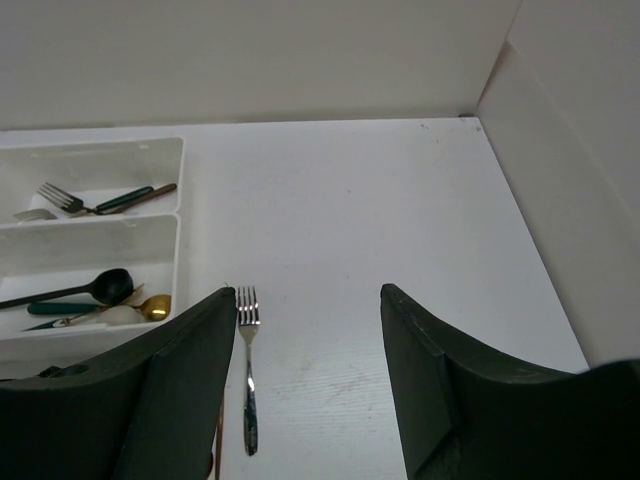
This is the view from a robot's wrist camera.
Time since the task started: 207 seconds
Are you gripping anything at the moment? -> No, my gripper's jaws are open with nothing held between them.
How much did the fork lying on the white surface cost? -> I can't tell the fork's price from the photo.
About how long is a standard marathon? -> About 42.2 kilometres.
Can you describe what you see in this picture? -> My dark gripper fingers are open over a white surface where a fork lies beside a white divided container of forks, spoons and other utensils.
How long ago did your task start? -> 207 seconds ago.
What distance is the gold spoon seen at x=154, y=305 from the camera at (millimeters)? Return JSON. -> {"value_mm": 478}
